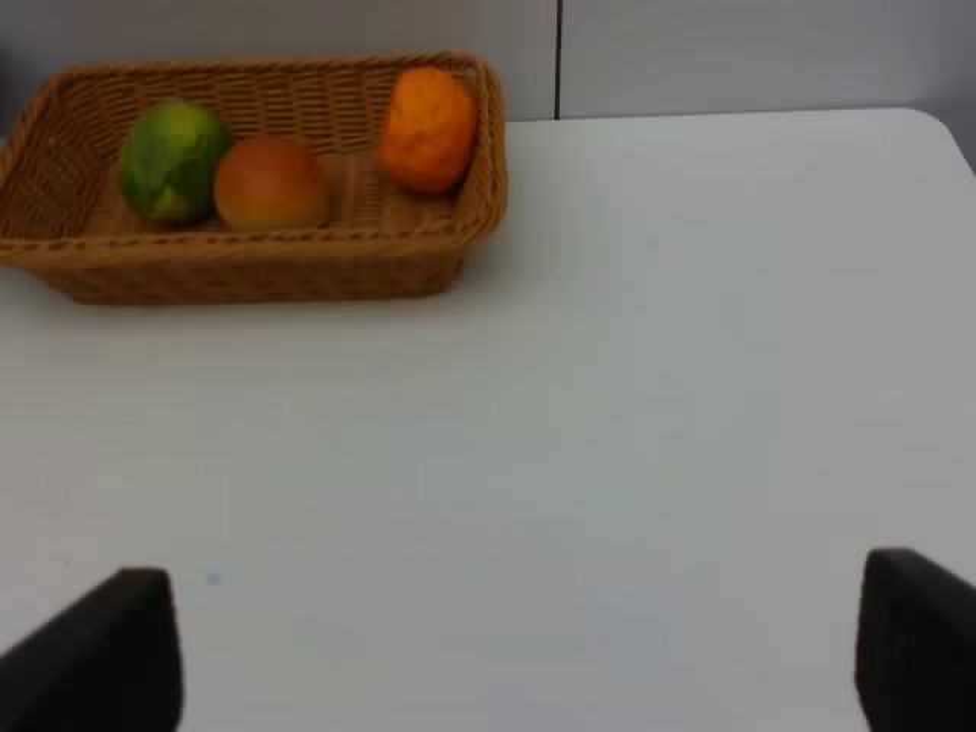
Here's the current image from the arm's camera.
The real width of the fruit @ (432, 115) is roughly 55 millimetres.
A string stretched from the fruit @ (432, 115) to the light orange-brown wicker basket @ (391, 243) would measure 107 millimetres.
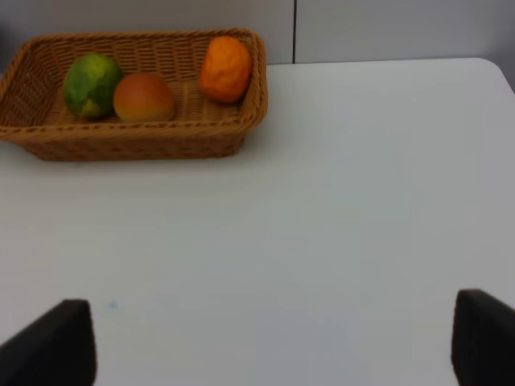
A string stretched from the fruit @ (228, 62) to the light orange-brown wicker basket @ (206, 129) would measure 106 millimetres.
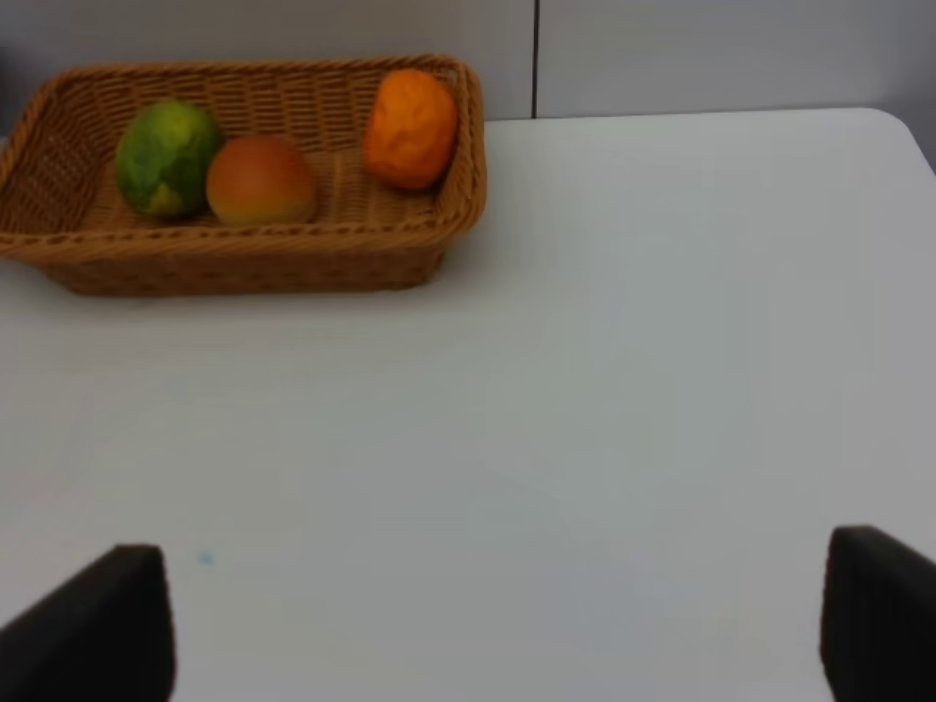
A string stretched from the fruit @ (414, 117) to the light orange-brown wicker basket @ (375, 237) would measure 106 millimetres.
